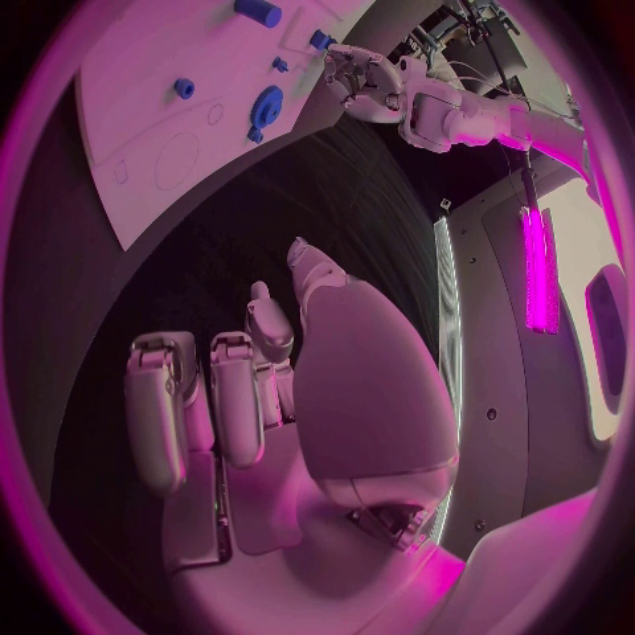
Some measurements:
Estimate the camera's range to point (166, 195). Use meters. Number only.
0.180
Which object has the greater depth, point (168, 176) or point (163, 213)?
point (163, 213)
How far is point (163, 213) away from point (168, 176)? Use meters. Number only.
0.052
